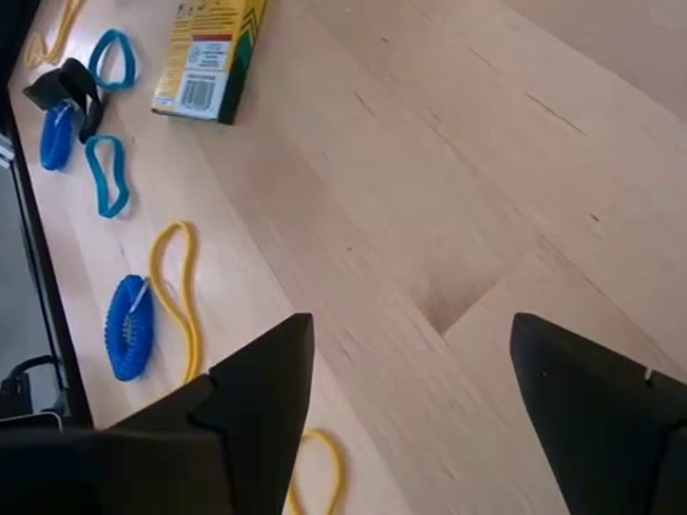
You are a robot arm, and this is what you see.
> If the image were mistakenly rotated 180 degrees, which side of centre would the blue loop clip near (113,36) land on, left or right?
Right
> Going by the picture, should the blue loop clip be shifted right or left to make it less off-centre?
Right
